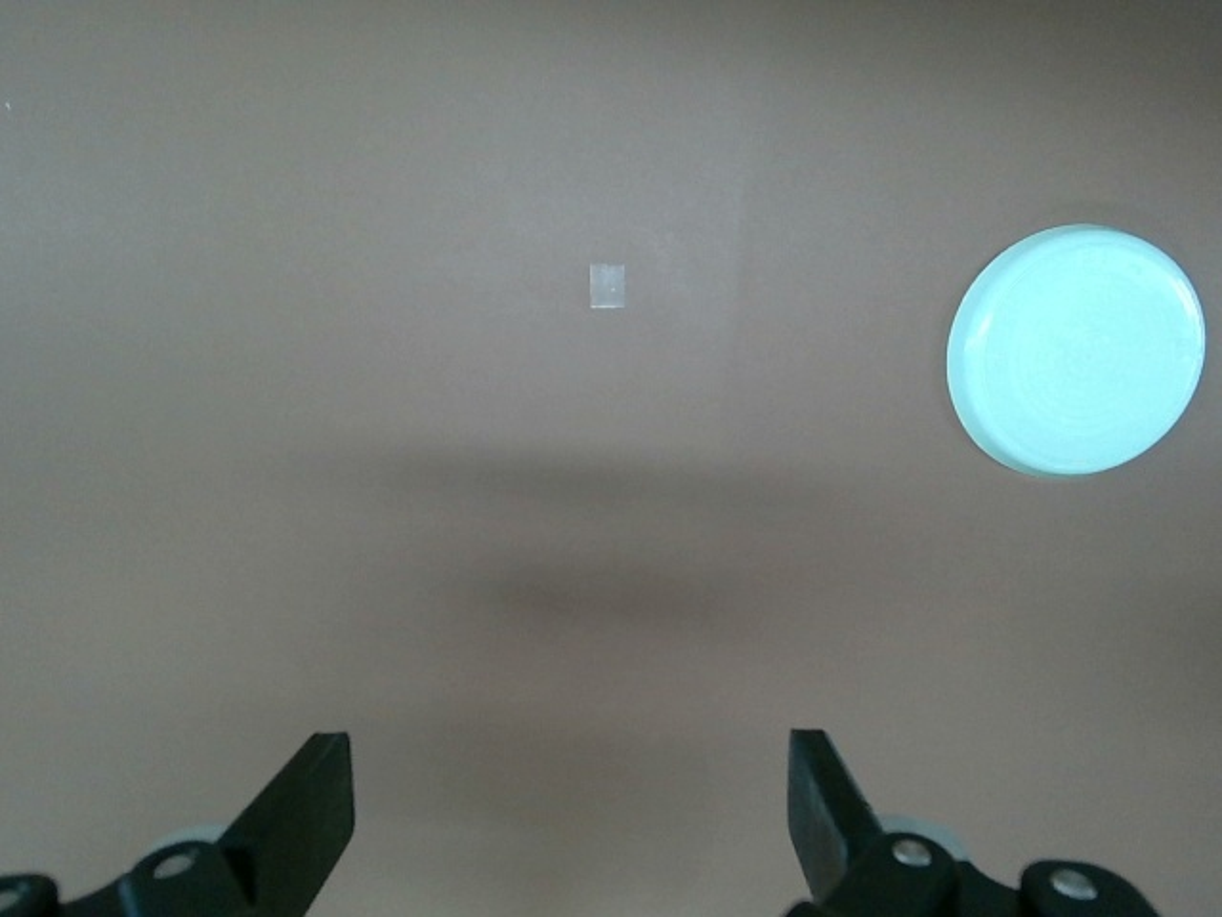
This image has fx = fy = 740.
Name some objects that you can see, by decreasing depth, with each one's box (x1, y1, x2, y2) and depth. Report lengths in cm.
- clear plastic square: [590, 264, 626, 309]; 52.1 cm
- light blue plate: [947, 225, 1205, 476]; 51.3 cm

